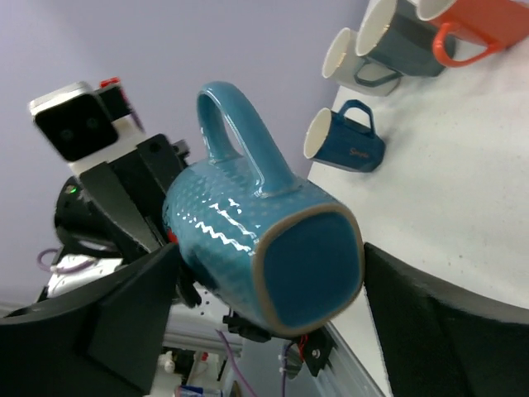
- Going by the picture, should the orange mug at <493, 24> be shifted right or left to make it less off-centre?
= left
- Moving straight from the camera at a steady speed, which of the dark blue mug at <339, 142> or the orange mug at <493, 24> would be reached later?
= the dark blue mug
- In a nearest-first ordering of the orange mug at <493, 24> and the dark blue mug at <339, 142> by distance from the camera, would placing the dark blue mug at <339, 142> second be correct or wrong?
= correct
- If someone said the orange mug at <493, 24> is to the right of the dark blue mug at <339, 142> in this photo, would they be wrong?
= no
